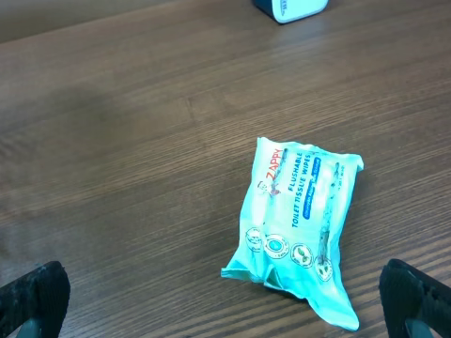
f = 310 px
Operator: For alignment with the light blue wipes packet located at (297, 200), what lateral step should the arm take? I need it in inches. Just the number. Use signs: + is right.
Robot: 1.8
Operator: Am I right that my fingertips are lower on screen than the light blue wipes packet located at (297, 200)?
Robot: yes
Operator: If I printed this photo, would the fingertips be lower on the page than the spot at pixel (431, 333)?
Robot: no
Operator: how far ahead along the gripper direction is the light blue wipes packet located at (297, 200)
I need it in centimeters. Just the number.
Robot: 9.2
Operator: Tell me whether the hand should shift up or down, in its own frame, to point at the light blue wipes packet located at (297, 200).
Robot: down
